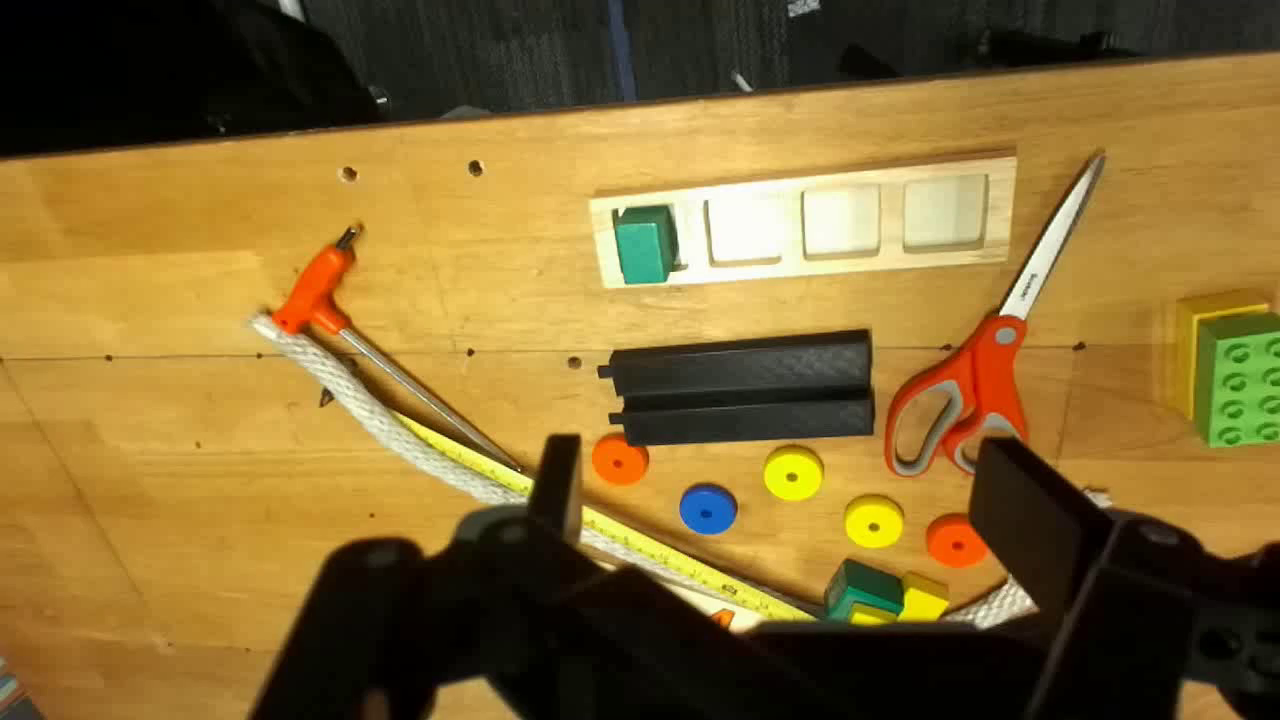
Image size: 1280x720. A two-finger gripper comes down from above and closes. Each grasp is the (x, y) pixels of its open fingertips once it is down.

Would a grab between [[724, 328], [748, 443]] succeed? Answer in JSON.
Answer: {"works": true}

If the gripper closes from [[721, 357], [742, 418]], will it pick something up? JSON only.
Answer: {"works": false, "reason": "too_narrow"}

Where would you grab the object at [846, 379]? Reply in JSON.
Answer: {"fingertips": [[709, 328], [728, 446]]}

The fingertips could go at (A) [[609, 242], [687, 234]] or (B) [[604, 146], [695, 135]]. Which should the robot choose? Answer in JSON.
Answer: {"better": "A", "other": "misses"}

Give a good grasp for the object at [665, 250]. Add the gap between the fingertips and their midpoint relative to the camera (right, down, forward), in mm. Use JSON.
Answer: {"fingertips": [[606, 245], [691, 239]], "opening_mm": 48, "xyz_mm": [3, -66, 399]}

